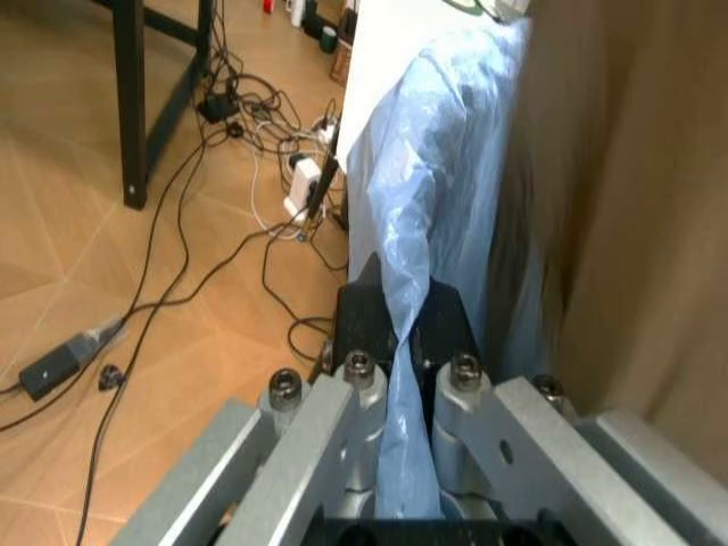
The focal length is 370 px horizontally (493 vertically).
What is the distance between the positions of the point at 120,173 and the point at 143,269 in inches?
12.56

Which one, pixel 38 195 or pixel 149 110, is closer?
pixel 38 195

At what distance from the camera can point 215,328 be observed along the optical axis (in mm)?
1031

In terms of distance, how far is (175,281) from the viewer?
1.059 m

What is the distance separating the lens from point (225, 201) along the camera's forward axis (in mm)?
1290

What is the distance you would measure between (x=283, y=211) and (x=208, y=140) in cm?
37.2

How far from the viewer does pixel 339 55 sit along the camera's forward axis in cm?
199.2

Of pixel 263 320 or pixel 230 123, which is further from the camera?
pixel 230 123

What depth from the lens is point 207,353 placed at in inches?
38.84

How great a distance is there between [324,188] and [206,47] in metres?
0.833

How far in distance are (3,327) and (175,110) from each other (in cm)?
74.5

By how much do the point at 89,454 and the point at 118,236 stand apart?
489mm

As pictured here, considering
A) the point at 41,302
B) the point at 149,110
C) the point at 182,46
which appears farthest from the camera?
the point at 182,46

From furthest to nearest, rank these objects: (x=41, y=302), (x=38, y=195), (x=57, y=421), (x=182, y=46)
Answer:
(x=182, y=46) → (x=38, y=195) → (x=41, y=302) → (x=57, y=421)

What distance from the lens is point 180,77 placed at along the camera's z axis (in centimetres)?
144.2

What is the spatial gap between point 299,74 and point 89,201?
3.899 ft

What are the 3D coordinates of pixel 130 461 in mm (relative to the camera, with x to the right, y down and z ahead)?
(-512, 305, 796)

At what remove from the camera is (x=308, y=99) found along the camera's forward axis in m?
1.859

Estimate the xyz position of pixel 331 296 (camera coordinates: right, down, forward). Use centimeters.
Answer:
(-10.8, 5.3, 125.4)

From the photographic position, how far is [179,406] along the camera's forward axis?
89.1 cm

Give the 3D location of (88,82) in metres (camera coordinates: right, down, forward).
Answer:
(-1.015, -0.534, 1.335)

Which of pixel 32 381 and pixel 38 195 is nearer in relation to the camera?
pixel 32 381

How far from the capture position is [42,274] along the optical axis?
3.042 feet
